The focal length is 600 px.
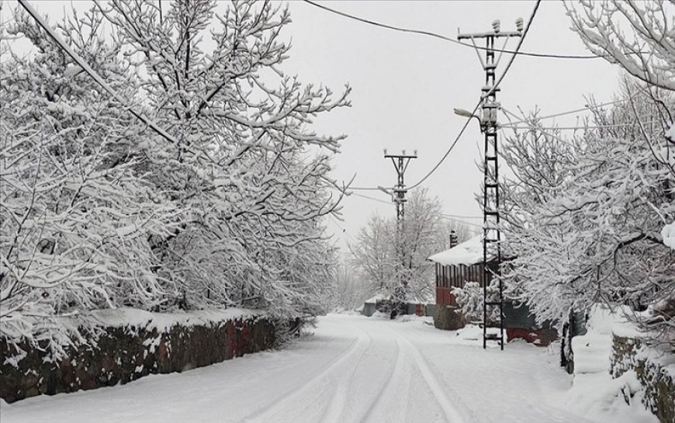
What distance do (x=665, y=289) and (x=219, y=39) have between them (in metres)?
10.7

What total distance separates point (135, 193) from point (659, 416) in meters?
9.09

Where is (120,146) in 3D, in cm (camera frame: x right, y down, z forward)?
(-460, -138, 1276)

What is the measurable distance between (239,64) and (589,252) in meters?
8.78

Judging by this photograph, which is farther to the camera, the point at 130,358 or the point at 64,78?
the point at 64,78

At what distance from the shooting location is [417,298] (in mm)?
50312

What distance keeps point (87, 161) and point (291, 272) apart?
12.8 meters

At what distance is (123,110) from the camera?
451 inches

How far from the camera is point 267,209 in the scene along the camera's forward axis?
1372 centimetres

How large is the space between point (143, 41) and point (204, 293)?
6.68 meters

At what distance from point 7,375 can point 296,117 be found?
8141 millimetres

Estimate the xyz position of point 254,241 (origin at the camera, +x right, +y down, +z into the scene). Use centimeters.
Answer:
(-196, 72, 1427)

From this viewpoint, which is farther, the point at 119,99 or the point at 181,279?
the point at 181,279

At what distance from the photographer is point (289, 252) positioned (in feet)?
52.3

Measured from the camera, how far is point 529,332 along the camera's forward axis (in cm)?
2345

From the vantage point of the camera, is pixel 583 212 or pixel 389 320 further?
pixel 389 320

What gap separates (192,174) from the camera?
42.9 ft

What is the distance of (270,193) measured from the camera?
13.2 metres

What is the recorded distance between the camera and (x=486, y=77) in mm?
21172

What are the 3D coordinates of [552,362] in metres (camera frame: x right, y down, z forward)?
(5.87, 4.13, 16.42)

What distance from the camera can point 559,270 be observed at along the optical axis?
10328 mm

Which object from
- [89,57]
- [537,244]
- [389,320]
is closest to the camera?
[537,244]

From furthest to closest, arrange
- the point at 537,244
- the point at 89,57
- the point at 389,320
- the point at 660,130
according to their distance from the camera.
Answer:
the point at 389,320 > the point at 89,57 > the point at 537,244 > the point at 660,130
